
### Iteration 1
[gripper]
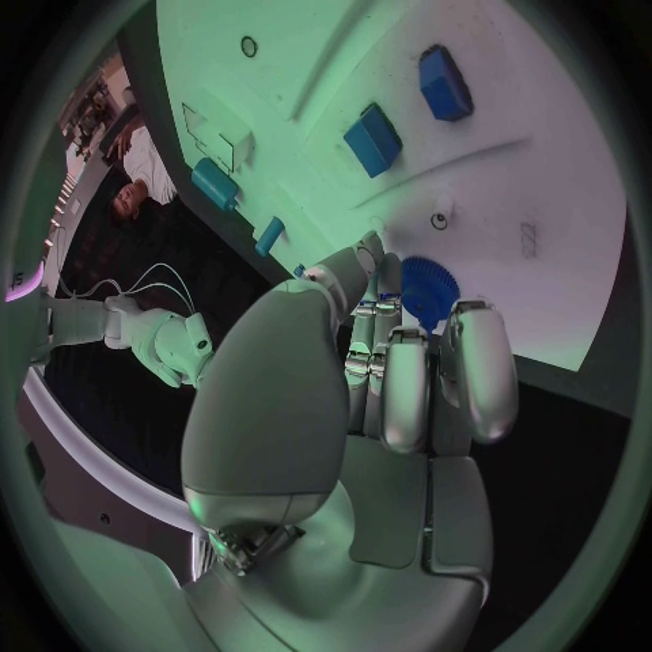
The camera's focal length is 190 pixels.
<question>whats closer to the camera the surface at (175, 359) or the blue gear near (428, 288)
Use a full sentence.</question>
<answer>Of the blue gear near (428, 288) and the surface at (175, 359), the one nearer the lens is the blue gear near (428, 288).</answer>
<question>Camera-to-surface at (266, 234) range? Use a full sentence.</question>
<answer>The distance between the camera and the surface at (266, 234) comes out to 191 mm.</answer>
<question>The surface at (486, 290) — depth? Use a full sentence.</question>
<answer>Relative to the camera, the surface at (486, 290) sits at a depth of 115 mm.</answer>
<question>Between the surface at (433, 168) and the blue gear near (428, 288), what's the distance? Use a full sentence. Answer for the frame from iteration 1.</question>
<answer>Going straight from the surface at (433, 168) to the blue gear near (428, 288) covers 84 mm.</answer>

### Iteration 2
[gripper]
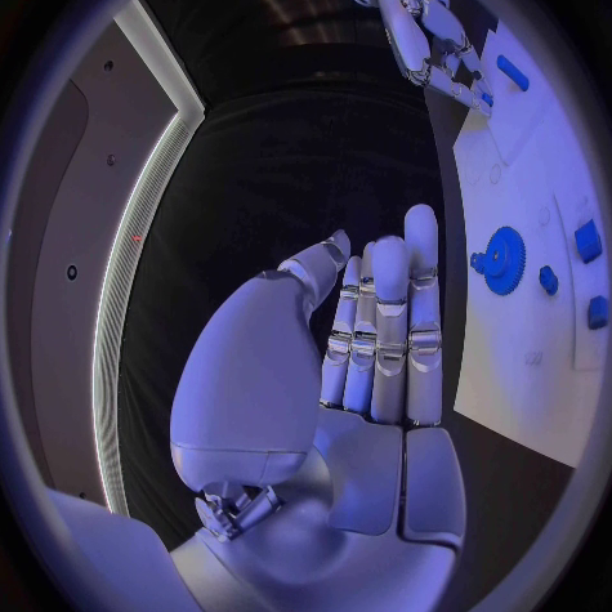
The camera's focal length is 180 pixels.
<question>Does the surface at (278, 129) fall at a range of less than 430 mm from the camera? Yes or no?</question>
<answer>No.</answer>
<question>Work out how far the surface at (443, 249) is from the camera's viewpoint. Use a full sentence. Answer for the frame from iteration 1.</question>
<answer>The camera sees the surface at (443, 249) at a depth of 118 mm.</answer>

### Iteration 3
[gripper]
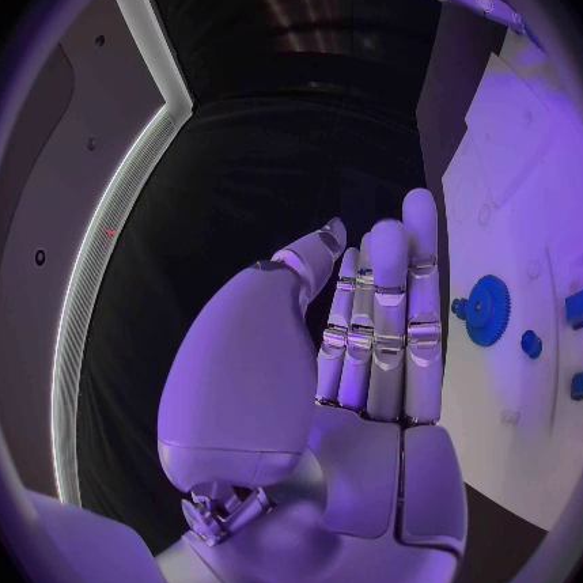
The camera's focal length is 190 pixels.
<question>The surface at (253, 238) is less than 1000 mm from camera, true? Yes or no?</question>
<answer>Yes.</answer>

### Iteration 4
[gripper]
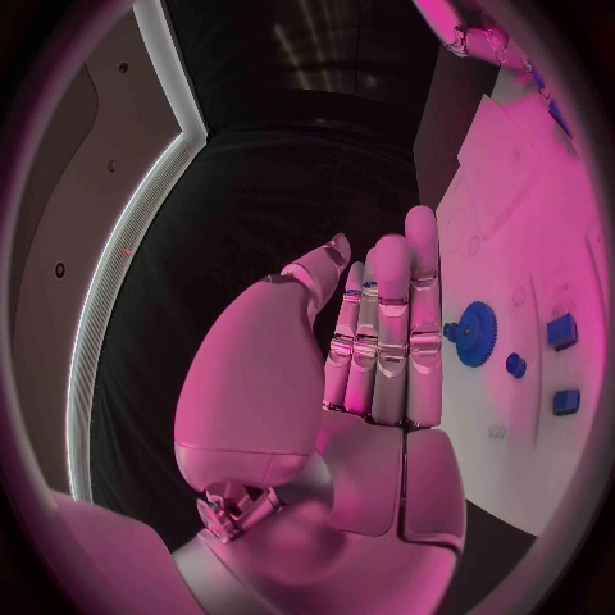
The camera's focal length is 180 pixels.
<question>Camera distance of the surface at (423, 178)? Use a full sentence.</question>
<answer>The estimated depth of the surface at (423, 178) from the camera is 392 mm.</answer>
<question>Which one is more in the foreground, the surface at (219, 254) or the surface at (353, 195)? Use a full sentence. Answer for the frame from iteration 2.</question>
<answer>Between the surface at (219, 254) and the surface at (353, 195), the one that comes first in depth is the surface at (353, 195).</answer>
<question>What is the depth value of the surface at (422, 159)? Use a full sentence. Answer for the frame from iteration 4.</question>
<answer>By my estimate, the surface at (422, 159) is 403 mm from the camera.</answer>
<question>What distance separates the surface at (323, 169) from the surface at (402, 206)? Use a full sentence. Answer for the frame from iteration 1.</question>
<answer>The 3D distance between the surface at (323, 169) and the surface at (402, 206) comes to 58 mm.</answer>
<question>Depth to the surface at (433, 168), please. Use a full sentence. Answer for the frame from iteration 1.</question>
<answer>The range from the camera to the surface at (433, 168) is 72 mm.</answer>
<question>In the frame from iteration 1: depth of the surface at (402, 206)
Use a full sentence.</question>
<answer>The surface at (402, 206) has a depth from the camera of 112 mm.</answer>
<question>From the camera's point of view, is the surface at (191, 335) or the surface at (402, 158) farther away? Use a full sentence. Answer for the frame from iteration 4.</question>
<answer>Between the surface at (402, 158) and the surface at (191, 335), the one lying at greater depth is the surface at (402, 158).</answer>
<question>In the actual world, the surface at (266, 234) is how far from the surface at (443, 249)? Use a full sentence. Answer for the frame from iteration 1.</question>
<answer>distance from the surface at (266, 234) to the surface at (443, 249) is roughly 174 mm</answer>
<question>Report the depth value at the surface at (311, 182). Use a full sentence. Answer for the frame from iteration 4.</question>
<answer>The z-distance from the camera to the surface at (311, 182) is 840 mm.</answer>
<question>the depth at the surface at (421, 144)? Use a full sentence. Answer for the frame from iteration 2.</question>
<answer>The range from the camera to the surface at (421, 144) is 608 mm.</answer>
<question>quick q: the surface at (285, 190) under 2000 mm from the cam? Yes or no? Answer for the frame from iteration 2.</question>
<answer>Yes.</answer>
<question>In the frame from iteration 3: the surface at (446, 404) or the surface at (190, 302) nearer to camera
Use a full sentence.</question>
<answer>Weighing the surface at (446, 404) against the surface at (190, 302) for camera distance, the nearer is the surface at (446, 404).</answer>
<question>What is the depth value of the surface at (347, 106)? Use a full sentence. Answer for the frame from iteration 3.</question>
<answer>The scene depth at the surface at (347, 106) is 861 mm.</answer>
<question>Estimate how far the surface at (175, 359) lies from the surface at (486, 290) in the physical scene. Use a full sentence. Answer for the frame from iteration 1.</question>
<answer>Between the surface at (486, 290) and the surface at (175, 359), the distance is 415 mm.</answer>
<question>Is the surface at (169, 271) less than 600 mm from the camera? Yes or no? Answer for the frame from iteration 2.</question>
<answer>No.</answer>
